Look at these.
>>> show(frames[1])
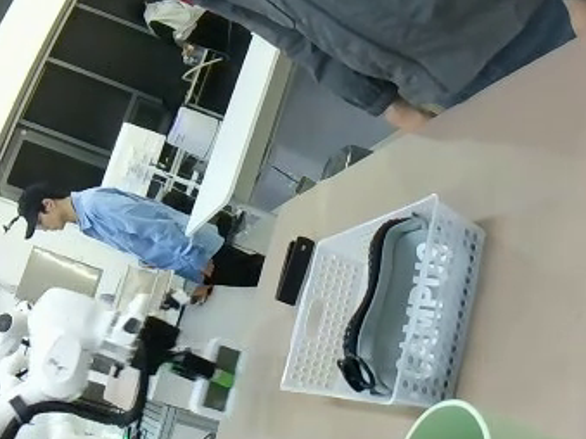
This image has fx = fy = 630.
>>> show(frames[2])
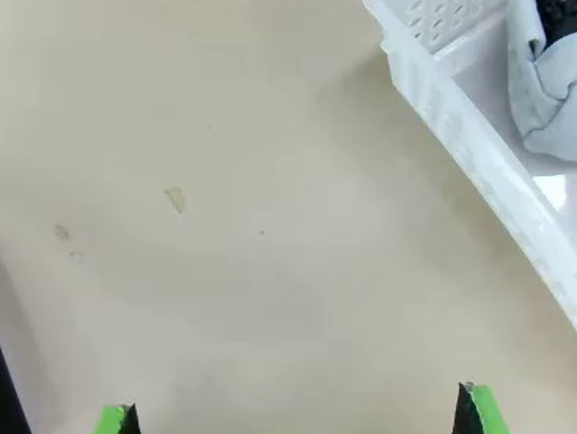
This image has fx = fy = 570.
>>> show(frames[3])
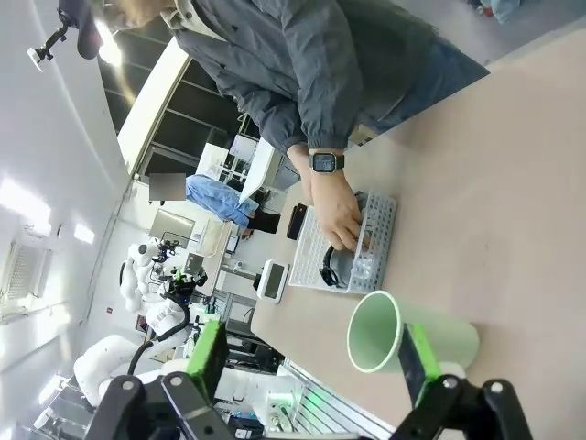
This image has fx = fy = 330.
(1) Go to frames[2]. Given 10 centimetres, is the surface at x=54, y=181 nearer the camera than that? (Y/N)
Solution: N
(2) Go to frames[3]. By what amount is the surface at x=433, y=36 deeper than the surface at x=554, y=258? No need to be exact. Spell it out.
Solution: Twenty-nine centimetres
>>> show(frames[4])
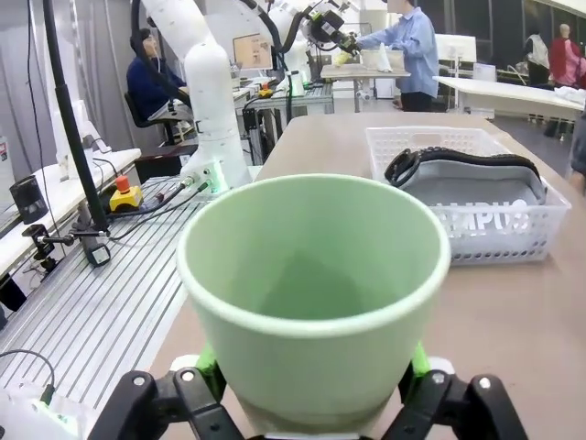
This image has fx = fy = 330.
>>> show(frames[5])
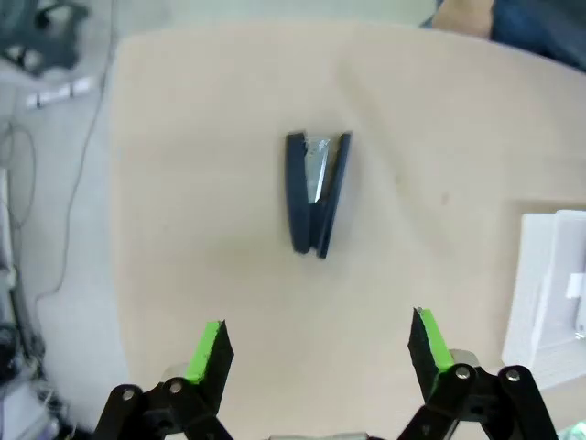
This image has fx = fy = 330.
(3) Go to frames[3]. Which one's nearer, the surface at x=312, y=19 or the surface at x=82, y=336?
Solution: The surface at x=312, y=19
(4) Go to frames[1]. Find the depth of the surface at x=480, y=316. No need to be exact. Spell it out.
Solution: Sixty-six centimetres
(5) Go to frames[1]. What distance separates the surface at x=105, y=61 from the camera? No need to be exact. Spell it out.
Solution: Five hundred sixty-seven centimetres
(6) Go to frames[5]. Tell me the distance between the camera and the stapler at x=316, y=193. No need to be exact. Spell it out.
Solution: Thirty-one centimetres
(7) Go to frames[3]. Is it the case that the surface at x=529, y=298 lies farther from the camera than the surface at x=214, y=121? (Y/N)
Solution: N
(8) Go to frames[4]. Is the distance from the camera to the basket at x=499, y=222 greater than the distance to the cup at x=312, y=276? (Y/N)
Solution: Y
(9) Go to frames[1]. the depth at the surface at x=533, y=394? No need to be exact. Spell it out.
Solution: Fifty-four centimetres
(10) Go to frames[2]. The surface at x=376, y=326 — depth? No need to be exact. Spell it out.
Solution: Twenty-four centimetres
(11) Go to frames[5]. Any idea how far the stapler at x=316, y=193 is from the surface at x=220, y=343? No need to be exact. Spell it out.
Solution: Twenty-one centimetres
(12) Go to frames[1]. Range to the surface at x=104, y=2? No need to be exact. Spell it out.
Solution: Five hundred sixty-seven centimetres
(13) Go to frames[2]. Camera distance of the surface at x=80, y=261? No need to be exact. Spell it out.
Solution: Twenty-six centimetres
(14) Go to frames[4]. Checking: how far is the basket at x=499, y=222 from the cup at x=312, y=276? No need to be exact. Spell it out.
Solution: Twenty-three centimetres
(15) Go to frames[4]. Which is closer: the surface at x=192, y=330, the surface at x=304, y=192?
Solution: The surface at x=304, y=192
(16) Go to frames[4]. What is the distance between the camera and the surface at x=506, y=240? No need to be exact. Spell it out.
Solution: Twenty-seven centimetres
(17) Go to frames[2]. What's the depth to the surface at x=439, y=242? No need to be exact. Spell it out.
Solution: Twenty-four centimetres
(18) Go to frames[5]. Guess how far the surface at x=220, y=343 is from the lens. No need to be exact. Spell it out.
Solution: Twelve centimetres
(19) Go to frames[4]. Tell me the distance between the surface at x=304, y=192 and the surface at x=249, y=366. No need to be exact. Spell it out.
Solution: Six centimetres
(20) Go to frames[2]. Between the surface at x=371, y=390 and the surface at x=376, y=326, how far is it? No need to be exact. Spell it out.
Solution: Three centimetres
